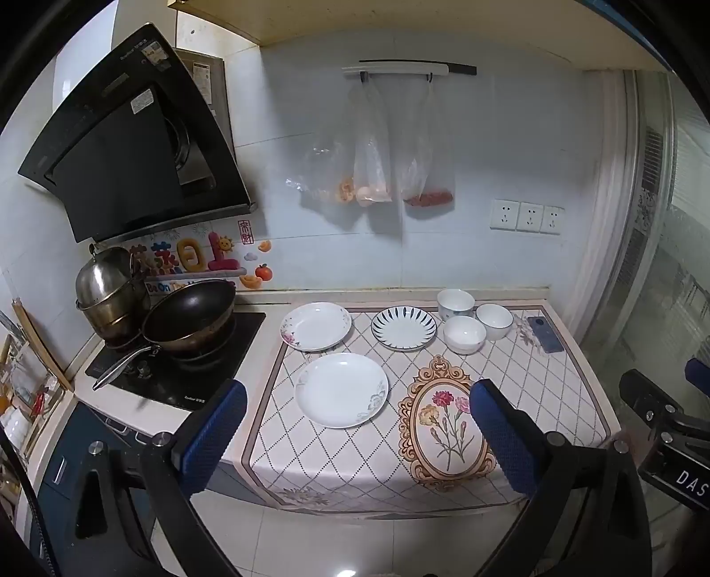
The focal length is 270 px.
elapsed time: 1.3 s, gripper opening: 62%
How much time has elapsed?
The elapsed time is 1.3 s.
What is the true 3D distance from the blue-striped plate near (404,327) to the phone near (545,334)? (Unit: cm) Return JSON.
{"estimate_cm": 43.5}
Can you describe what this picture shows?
It shows a kitchen with a pan and a metal pot on a black stove under a range hood, beside a counter with plates and bowls on a patterned cloth, and gripper parts at the edges of the view.
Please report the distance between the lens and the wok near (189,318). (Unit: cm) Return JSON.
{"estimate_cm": 73.3}
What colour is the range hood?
The range hood is mostly black.
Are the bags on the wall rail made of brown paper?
No, they're clear plastic.
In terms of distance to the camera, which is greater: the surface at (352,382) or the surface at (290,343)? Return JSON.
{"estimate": "surface at (290,343)"}
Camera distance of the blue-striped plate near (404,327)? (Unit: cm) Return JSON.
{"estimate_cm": 75.1}
